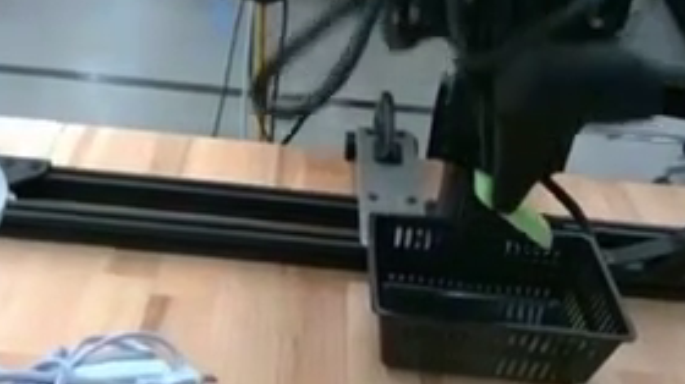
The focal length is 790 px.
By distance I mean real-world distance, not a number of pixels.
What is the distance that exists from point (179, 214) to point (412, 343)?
0.210 meters

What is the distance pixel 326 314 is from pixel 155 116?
2166 millimetres

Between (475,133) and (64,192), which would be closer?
(475,133)

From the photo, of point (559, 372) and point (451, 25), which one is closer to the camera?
point (451, 25)

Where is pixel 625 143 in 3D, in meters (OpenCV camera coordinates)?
(0.948, -0.158, 2.733)

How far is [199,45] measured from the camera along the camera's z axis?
3112 mm

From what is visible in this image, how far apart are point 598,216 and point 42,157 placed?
18.14 inches

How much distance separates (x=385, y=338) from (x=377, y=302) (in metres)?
0.022

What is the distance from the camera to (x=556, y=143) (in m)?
0.406

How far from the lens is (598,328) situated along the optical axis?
494 mm

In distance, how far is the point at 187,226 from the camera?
1.841 ft

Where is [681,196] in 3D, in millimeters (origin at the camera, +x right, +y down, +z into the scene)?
(301, 6, 719)

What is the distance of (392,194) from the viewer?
2.048 feet

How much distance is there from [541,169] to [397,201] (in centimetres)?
20.7

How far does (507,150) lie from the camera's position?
0.410 meters

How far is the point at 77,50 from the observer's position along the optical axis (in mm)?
2954

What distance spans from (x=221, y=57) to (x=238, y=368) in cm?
268.1

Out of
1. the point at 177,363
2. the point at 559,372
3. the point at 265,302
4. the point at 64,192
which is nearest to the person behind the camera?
the point at 177,363

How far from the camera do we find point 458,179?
0.551 meters

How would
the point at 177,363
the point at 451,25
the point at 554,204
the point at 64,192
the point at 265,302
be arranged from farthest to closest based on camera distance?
the point at 554,204 → the point at 64,192 → the point at 265,302 → the point at 177,363 → the point at 451,25

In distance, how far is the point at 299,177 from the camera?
668 mm

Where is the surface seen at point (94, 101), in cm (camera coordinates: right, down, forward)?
(-81.1, -29.0, 260.8)

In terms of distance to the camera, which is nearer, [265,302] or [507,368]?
[507,368]
